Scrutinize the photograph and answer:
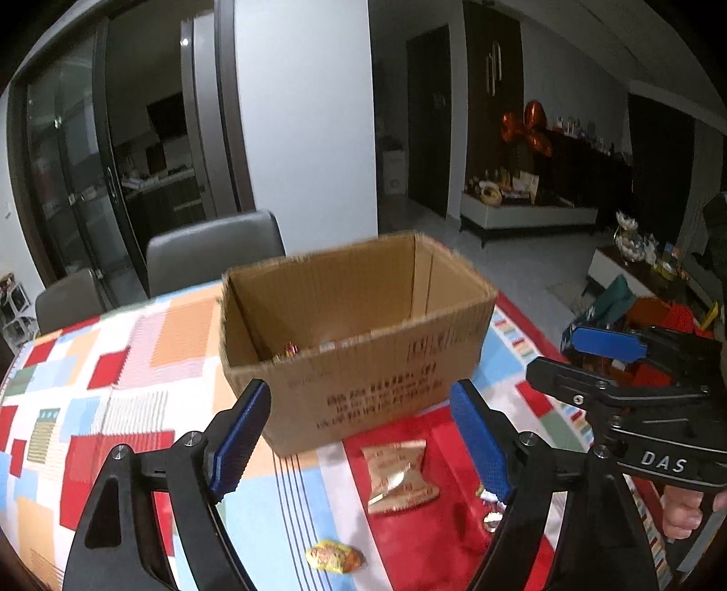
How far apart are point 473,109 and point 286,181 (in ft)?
5.896

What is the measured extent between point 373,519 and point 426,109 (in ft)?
10.698

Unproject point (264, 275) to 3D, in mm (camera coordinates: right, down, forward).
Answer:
(-104, -37, 289)

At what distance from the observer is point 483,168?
2.109m

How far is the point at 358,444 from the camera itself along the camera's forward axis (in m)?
0.278

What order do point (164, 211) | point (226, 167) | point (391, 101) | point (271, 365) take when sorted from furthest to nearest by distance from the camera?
point (391, 101) → point (164, 211) → point (226, 167) → point (271, 365)

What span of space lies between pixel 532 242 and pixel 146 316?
286.1cm

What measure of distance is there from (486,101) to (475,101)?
11.6 cm

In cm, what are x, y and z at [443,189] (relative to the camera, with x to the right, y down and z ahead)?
(84.7, -122.3, 258.0)

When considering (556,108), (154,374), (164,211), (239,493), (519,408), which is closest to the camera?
(239,493)

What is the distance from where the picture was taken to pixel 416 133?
2728 mm

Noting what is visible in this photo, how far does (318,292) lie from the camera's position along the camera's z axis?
0.328 m

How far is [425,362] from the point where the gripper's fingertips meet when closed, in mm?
120

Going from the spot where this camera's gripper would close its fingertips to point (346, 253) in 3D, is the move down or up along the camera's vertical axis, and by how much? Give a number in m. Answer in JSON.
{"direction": "up", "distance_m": 0.098}

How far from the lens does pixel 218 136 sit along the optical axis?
1.008 meters

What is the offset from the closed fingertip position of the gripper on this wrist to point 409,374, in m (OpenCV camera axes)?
(0.043, 0.022, 0.108)

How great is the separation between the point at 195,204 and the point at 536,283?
3.495 meters

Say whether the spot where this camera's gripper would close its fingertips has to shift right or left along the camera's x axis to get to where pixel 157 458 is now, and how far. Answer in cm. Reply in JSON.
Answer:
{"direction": "left", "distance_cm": 6.4}

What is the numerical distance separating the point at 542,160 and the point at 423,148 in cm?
132.3

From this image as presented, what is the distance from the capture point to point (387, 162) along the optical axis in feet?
10.117

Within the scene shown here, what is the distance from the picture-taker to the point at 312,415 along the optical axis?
0.226 m

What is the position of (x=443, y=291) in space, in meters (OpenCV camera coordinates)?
(0.096, -0.021, 0.315)

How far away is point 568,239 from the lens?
7.782ft

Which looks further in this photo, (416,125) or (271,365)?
(416,125)

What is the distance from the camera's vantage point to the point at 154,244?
0.550 m

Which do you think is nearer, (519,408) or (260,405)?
(260,405)
